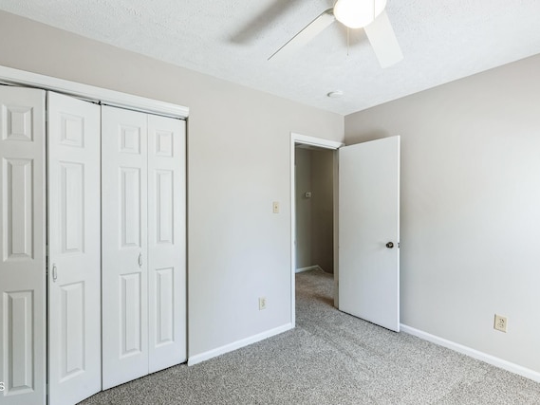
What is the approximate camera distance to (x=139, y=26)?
1.71m

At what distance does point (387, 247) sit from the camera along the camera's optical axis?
2.76m

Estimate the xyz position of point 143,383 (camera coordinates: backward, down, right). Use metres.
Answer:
(-2.00, 1.30, -0.90)

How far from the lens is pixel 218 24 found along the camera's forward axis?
5.48 feet

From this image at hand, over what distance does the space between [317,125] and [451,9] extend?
5.51 feet

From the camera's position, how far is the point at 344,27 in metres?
1.68

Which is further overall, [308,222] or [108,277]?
[308,222]

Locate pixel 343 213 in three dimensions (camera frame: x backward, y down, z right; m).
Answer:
(-3.22, 0.14, 0.87)

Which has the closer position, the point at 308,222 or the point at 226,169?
the point at 226,169

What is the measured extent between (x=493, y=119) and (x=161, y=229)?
2759 mm

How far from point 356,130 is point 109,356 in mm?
3136

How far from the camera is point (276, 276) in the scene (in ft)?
9.07

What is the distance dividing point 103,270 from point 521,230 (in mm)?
3044

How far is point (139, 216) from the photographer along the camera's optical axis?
2.03 m

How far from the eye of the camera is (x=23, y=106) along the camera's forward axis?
162cm

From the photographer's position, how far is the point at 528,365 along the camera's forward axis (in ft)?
6.60

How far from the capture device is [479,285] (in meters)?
2.25

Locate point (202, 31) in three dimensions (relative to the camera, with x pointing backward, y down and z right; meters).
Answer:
(-1.75, -1.08, -0.42)

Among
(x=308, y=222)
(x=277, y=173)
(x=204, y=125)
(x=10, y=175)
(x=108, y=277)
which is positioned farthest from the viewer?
(x=308, y=222)

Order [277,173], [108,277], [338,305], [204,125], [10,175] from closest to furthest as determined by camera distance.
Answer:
[10,175] → [108,277] → [204,125] → [277,173] → [338,305]

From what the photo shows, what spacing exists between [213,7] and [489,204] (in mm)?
2453

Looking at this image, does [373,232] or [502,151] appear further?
[373,232]

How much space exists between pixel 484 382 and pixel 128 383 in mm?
2568
